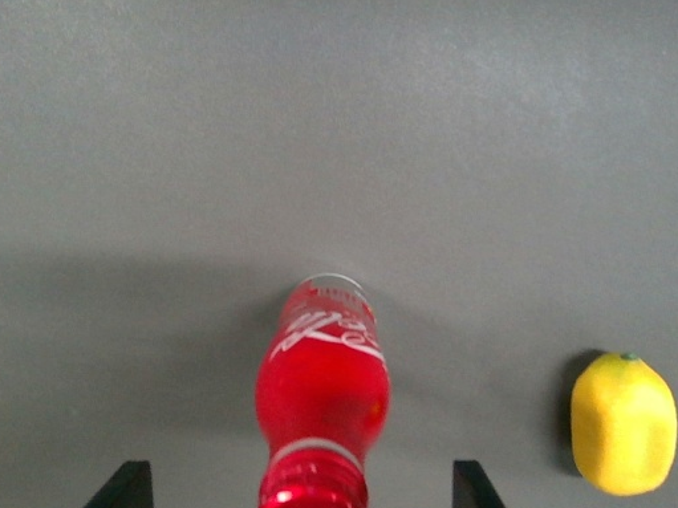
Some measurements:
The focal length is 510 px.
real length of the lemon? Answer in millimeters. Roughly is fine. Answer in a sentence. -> That's around 78 millimetres.
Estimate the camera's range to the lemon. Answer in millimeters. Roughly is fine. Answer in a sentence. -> That's 264 millimetres.
